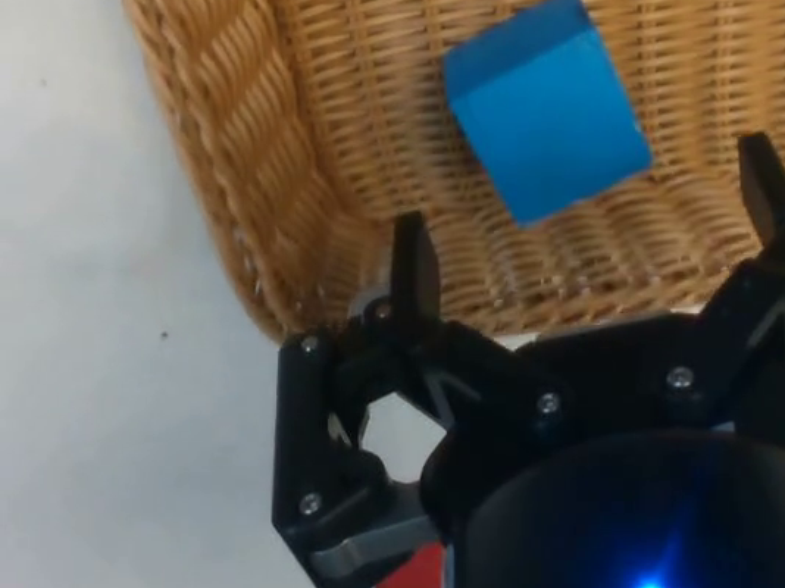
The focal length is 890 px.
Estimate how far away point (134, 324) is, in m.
0.38
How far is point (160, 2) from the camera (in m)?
0.25
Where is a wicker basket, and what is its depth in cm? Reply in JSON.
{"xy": [205, 127], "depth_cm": 27.2}
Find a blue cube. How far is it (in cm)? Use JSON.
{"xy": [546, 102], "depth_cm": 26.9}
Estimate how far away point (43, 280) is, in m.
0.37
